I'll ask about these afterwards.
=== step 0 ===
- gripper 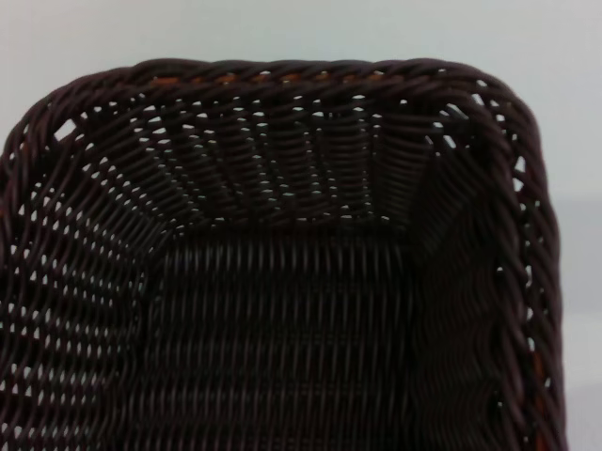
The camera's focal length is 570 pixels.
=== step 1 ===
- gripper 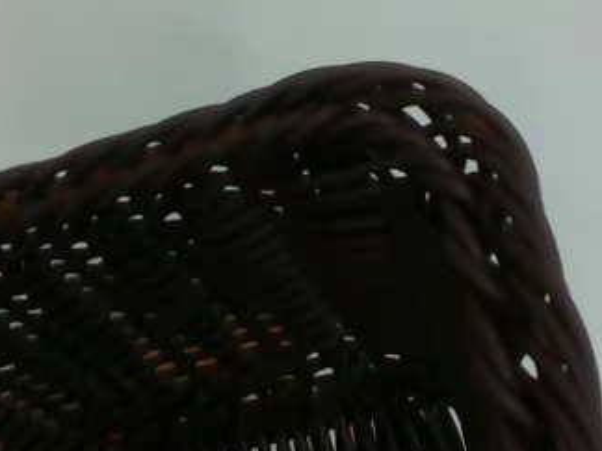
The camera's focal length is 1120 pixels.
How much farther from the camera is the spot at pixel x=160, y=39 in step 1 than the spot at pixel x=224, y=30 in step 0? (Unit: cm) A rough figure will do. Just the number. 8
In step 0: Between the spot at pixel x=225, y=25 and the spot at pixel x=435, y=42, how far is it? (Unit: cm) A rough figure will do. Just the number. 14
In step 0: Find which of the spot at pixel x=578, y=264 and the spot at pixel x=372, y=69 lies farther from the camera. spot at pixel x=578, y=264
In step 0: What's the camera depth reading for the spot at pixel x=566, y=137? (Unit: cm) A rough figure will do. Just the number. 30
